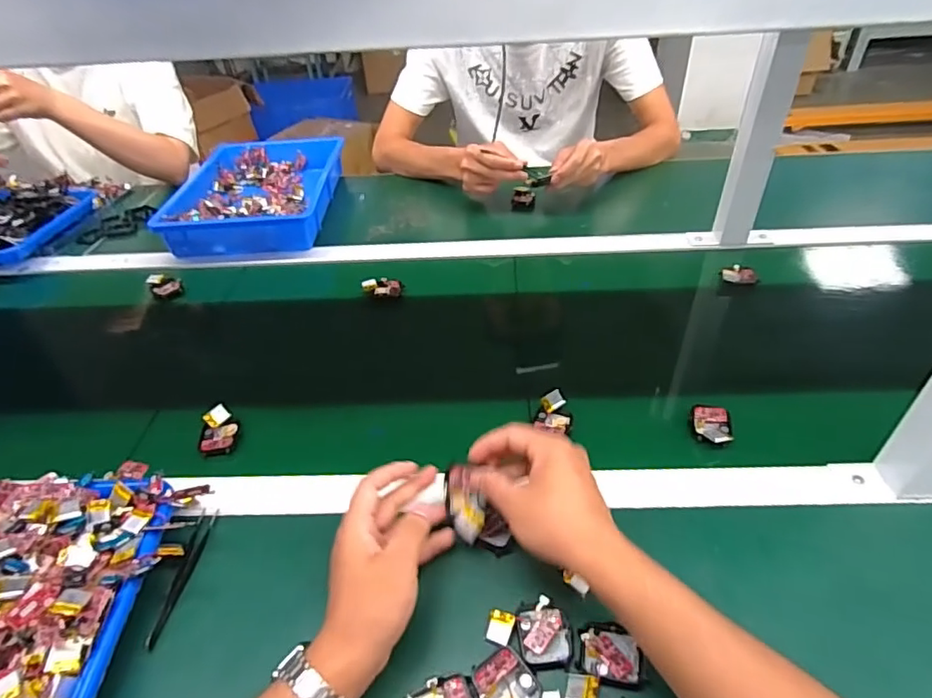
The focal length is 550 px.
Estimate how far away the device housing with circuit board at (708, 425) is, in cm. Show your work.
Edge pixels: (690, 425), (732, 425)
Actual span across the line of sight ≈ 4.1 cm
Span in the image = 732 − 690 = 42 px
Depth = focal length × actual span / span in the image = 550 × 4.1 / 42 = 53.7 cm
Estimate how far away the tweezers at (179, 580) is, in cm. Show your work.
Edge pixels: (216, 510), (150, 651)
Actual span across the line of sight ≈ 13.0 cm
Span in the image = √((216 − 150)² + (651 − 510)²) = 156 px
Depth = focal length × actual span / span in the image = 550 × 13.0 / 156 = 45.8 cm
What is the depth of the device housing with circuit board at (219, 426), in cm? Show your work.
Edge pixels: (219, 402), (219, 455)
Actual span across the line of sight ≈ 5.5 cm
Span in the image = 455 − 402 = 53 px
Depth = focal length × actual span / span in the image = 550 × 5.5 / 53 = 57.1 cm
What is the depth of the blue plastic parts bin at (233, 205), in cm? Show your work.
Edge pixels: (156, 212), (333, 198)
Actual span across the line of sight ≈ 31.6 cm
Span in the image = √((333 − 156)² + (212 − 198)²) = 178 px
Depth = focal length × actual span / span in the image = 550 × 31.6 / 178 = 97.6 cm
